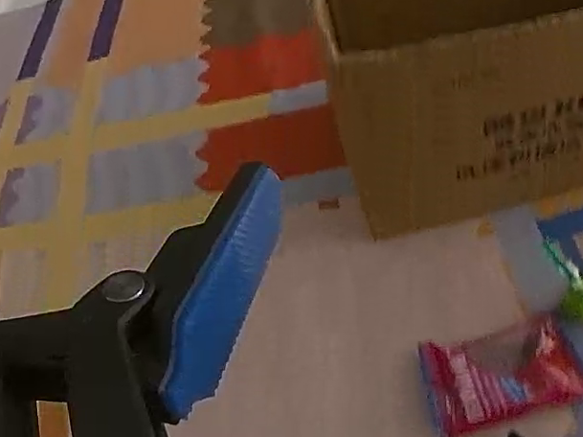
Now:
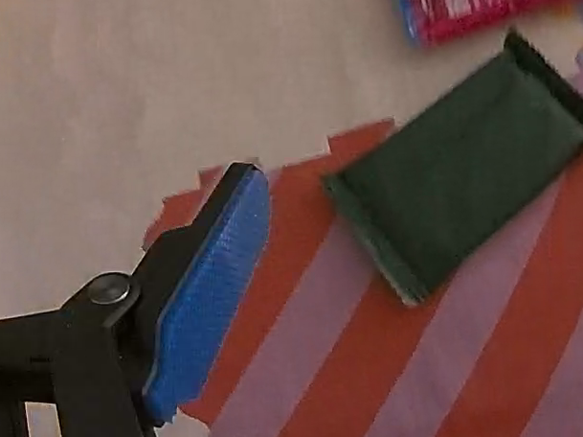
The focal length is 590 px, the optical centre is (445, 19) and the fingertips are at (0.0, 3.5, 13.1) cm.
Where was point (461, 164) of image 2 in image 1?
out of view
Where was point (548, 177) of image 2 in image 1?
out of view
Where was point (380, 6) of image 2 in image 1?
[412, 396]
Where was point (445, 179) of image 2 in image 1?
out of view
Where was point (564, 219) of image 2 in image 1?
out of view
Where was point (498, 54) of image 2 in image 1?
out of view
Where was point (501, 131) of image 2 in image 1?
out of view
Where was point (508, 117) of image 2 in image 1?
out of view
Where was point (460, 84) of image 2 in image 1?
out of view
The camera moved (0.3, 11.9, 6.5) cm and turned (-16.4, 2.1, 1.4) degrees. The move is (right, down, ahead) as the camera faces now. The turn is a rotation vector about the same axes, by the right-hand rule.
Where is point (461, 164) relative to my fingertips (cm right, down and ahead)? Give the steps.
Same point in image 1: out of view, so can't triangulate
Depth by eye ≈ 18.8 cm
Right of the camera = (x − centre x) × depth ÷ focal length = (461 − 445) × 18.8 ÷ 590 = 0.5 cm
Down from the camera = (y − centre y) × depth ÷ focal length = (164 − 19) × 18.8 ÷ 590 = 4.6 cm
Offset = (right, down, depth) − fingertips = (0.5, 4.6, 18.8) − (0.0, 3.5, 13.1) = (0.5, 1.1, 5.7) cm
Would closing now pinch that exact spot? no
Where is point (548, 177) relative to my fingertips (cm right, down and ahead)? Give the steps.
Same point in image 1: out of view, so can't triangulate
Depth by eye ≈ 18.5 cm
Right of the camera ≈ 3.3 cm
Down from the camera ≈ 5.1 cm
Offset = (right, down, depth) − fingertips = (3.3, 5.1, 18.5) − (0.0, 3.5, 13.1) = (3.3, 1.6, 5.4) cm
Would closing now pinch that exact spot? no
